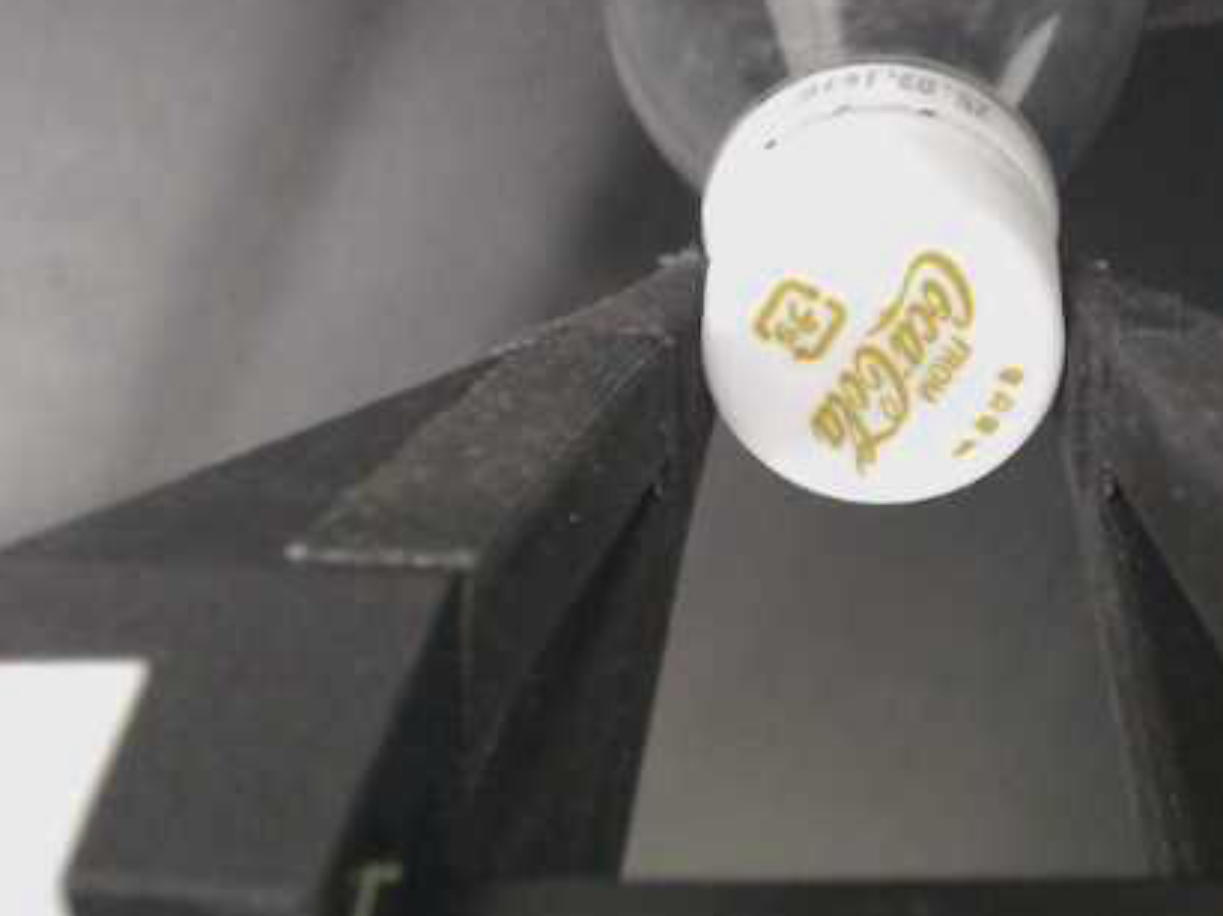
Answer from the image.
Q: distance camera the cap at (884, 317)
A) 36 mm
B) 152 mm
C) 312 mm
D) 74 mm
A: B
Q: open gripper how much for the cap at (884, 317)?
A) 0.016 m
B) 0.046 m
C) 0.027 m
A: C
